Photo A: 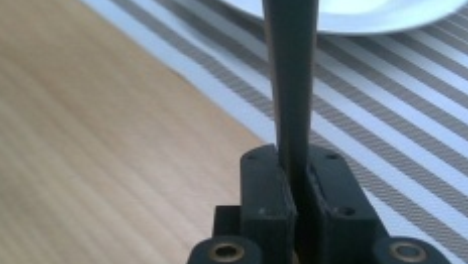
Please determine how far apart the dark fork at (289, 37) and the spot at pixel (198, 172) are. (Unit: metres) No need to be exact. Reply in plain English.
The spot at pixel (198, 172) lies at a distance from the dark fork at (289, 37) of about 0.17 m.
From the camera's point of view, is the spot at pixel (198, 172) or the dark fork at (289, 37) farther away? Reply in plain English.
Seen from the camera, of the dark fork at (289, 37) and the spot at pixel (198, 172) the further one is the spot at pixel (198, 172).
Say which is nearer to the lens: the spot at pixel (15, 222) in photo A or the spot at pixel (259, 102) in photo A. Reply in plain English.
In the comparison between the spot at pixel (15, 222) in photo A and the spot at pixel (259, 102) in photo A, the closer to the camera is the spot at pixel (15, 222) in photo A.
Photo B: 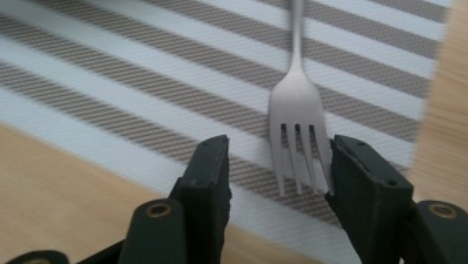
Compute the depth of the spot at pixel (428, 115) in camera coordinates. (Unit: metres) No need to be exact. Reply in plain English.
The spot at pixel (428, 115) sits 0.13 m from the camera.
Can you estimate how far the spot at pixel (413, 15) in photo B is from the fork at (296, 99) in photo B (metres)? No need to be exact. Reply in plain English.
The 3D distance between the fork at (296, 99) in photo B and the spot at pixel (413, 15) in photo B comes to 0.08 m.
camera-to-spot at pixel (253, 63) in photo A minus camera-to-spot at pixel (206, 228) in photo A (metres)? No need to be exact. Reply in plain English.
The distance from the camera to the spot at pixel (253, 63) in photo A exceeds that to the spot at pixel (206, 228) in photo A by 0.07 m.
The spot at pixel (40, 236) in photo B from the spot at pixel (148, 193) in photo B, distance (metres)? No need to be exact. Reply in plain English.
The spot at pixel (148, 193) in photo B lies at a distance from the spot at pixel (40, 236) in photo B of about 0.04 m.
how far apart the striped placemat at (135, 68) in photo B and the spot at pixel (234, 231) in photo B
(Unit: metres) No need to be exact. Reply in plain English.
A straight line from the striped placemat at (135, 68) in photo B to the spot at pixel (234, 231) in photo B would be 0.09 m long.
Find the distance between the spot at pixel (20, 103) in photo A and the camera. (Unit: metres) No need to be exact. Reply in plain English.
In camera coordinates, the spot at pixel (20, 103) in photo A has a depth of 0.26 m.
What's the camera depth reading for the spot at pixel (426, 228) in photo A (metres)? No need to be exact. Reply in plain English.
Seen from the camera, the spot at pixel (426, 228) in photo A lies at a depth of 0.21 m.
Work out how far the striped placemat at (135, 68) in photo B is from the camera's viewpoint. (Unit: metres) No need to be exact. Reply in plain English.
The striped placemat at (135, 68) in photo B lies at roughly 0.15 m from the camera.
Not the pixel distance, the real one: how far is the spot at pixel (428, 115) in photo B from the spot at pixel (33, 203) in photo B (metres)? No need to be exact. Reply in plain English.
In the real scene, the spot at pixel (428, 115) in photo B and the spot at pixel (33, 203) in photo B are separated by 0.17 m, point to point.
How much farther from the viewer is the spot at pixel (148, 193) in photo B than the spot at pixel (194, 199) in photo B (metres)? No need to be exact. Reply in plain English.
The difference in camera distance, the spot at pixel (148, 193) in photo B minus the spot at pixel (194, 199) in photo B, is 0.05 m.
